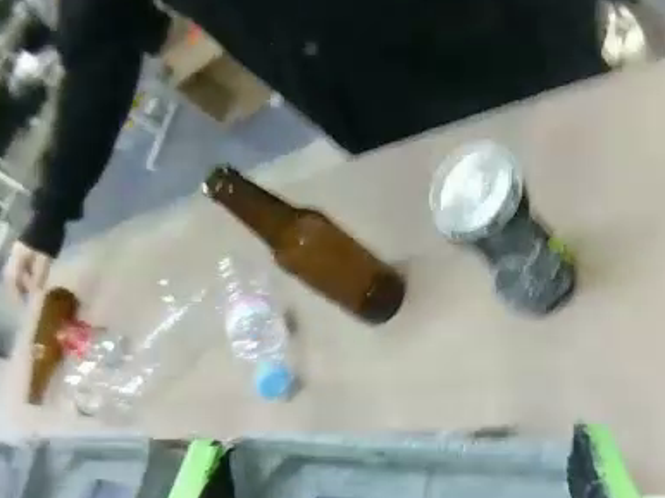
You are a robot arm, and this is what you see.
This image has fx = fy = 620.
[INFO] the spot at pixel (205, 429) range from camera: 60.8 cm.
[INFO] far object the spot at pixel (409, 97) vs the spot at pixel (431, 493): The spot at pixel (409, 97).
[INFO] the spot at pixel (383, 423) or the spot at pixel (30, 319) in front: The spot at pixel (383, 423).
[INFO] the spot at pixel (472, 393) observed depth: 43.5 cm.
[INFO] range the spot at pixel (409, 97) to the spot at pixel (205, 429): 41.3 cm.
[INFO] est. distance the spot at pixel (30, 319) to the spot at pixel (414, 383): 89.5 cm.
